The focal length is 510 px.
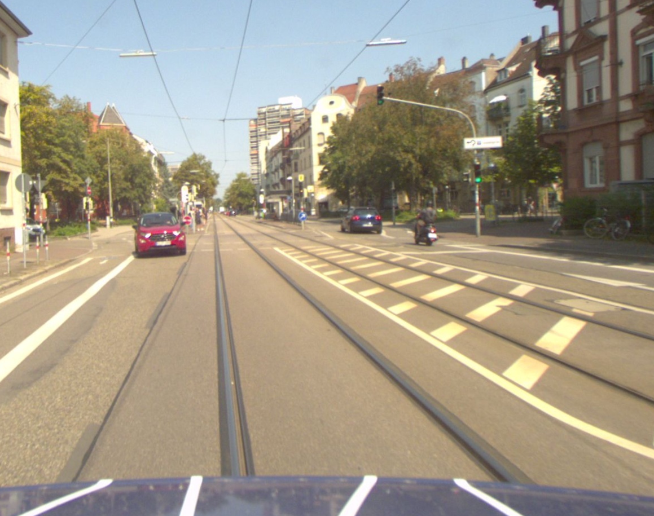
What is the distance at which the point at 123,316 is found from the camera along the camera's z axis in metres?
7.87

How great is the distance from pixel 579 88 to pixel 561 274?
56.0ft

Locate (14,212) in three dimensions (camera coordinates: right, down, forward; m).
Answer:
(-13.70, -1.90, 19.81)

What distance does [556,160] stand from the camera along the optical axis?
112ft

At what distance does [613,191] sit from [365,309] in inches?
665

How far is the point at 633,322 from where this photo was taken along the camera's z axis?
839cm

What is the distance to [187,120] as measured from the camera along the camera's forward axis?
842 inches

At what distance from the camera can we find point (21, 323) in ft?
23.7

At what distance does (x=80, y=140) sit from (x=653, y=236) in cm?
4698

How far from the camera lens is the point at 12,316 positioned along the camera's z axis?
7.73 meters

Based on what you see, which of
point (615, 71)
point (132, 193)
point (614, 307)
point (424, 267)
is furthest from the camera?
point (132, 193)

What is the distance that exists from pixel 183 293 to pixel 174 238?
300 inches

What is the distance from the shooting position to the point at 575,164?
27747mm

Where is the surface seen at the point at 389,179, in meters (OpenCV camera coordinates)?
(4.43, -6.61, 45.14)

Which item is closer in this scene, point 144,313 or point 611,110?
point 144,313

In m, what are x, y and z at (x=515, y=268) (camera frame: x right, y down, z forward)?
(4.43, 0.19, 14.76)

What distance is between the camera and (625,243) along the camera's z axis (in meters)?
18.8

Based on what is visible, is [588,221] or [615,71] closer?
[588,221]

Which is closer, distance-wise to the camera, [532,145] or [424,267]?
[424,267]

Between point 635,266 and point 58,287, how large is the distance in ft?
44.6

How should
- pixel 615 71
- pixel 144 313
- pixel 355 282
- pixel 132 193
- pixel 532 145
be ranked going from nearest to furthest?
1. pixel 144 313
2. pixel 355 282
3. pixel 615 71
4. pixel 532 145
5. pixel 132 193

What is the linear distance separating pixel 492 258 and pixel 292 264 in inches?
236

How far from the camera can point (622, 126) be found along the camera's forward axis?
2491 centimetres
